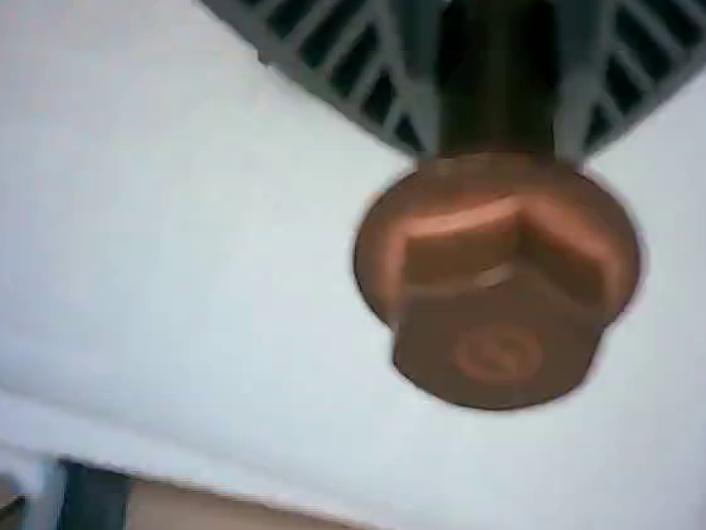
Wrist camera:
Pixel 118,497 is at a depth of 282mm.
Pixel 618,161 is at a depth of 300mm.
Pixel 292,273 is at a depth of 291mm.
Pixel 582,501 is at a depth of 299mm.
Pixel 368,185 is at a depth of 292mm.
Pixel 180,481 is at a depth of 285mm.
